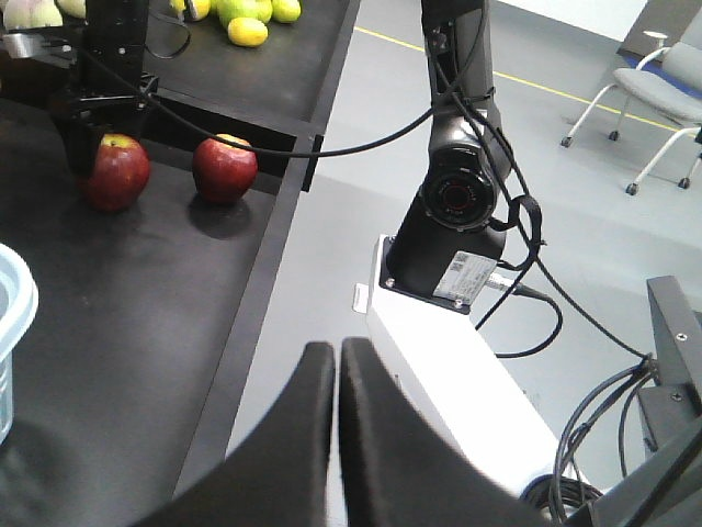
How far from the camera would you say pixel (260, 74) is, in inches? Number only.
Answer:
39.7
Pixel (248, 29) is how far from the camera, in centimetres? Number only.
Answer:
105.6
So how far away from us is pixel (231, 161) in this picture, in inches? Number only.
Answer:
25.1
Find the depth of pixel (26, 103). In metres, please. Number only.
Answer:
0.739
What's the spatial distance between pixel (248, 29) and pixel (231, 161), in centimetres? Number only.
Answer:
52.9
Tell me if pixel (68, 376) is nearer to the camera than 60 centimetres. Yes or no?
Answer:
yes
